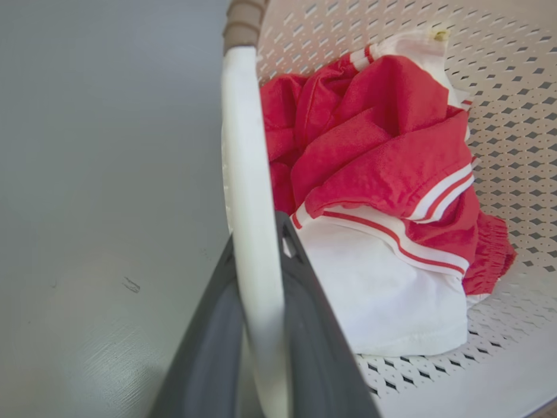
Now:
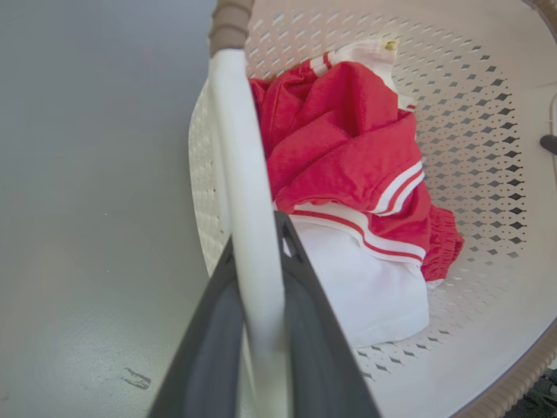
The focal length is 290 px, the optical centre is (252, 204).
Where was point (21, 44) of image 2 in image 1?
[74, 58]
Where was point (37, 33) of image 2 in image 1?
[84, 51]
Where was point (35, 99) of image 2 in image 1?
[82, 92]
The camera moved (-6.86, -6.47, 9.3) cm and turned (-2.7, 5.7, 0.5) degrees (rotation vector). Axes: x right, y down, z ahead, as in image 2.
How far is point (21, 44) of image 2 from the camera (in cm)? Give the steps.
Match in image 1: (74, 58)
Lens distortion: too large to triangulate
Estimated depth ≈ 20.0 cm
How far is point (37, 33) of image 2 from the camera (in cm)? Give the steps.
Match in image 1: (84, 51)
Lens distortion: too large to triangulate
Estimated depth ≈ 20.4 cm
